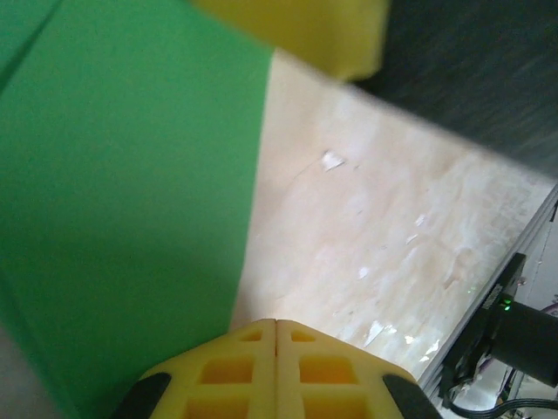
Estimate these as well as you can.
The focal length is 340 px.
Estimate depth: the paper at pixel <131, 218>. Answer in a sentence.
The paper at pixel <131, 218> has a depth from the camera of 0.064 m.

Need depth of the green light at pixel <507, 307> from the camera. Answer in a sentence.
The distance from the camera to the green light at pixel <507, 307> is 0.334 m.

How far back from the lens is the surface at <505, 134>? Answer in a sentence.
The distance from the camera to the surface at <505, 134> is 0.040 m.

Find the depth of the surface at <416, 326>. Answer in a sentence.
The distance from the camera to the surface at <416, 326> comes out to 0.205 m.

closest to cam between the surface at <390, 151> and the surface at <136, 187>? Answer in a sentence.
Checking the surface at <390, 151> against the surface at <136, 187>, the one with less depth is the surface at <136, 187>.

